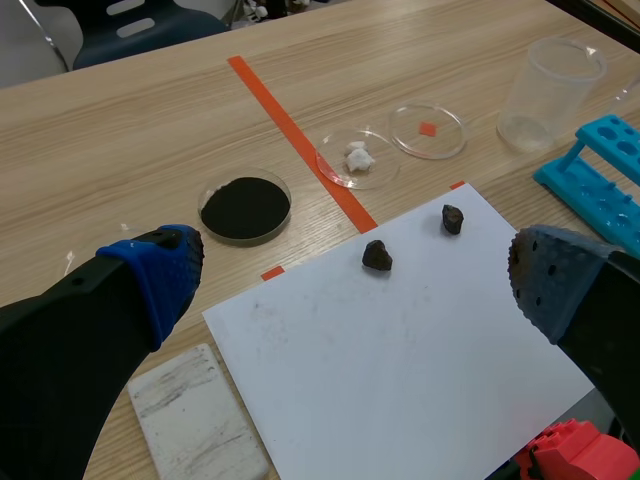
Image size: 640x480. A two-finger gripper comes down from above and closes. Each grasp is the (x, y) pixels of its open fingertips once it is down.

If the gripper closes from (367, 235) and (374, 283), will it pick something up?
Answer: Yes

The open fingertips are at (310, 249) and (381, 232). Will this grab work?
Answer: No

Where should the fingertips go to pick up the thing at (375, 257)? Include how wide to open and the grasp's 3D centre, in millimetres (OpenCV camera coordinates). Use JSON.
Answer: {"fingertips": [[371, 277], [384, 240]], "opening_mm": 42, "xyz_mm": [49, 10, 353]}

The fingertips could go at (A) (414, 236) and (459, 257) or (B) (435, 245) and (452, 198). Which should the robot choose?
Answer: B

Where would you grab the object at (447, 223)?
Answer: [[427, 212], [471, 233]]

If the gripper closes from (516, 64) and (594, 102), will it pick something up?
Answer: Yes

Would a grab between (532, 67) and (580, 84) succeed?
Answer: No

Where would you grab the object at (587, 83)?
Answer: [[512, 66], [596, 98]]

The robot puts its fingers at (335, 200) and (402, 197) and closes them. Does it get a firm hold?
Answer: No

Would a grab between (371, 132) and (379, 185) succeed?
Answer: No

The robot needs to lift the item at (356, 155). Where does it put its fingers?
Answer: [[353, 177], [362, 139]]

